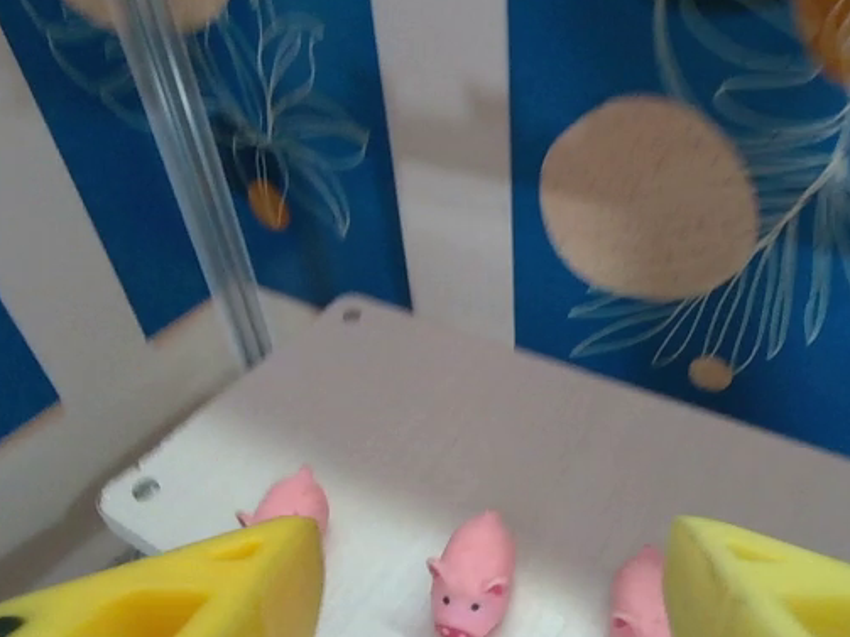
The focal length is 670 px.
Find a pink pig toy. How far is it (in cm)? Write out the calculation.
Position in the image: (475, 566)
Edge pixels: (433, 577), (512, 577)
Size in pixels = 512 - 433 = 79 px
Real size: about 3.1 cm
Distance from the camera = focal length * real size / size in pixels = 670 * 3.1 / 79 = 26.3 cm
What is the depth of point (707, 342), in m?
0.55
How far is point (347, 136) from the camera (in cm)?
62.6
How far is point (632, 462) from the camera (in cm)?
32.7
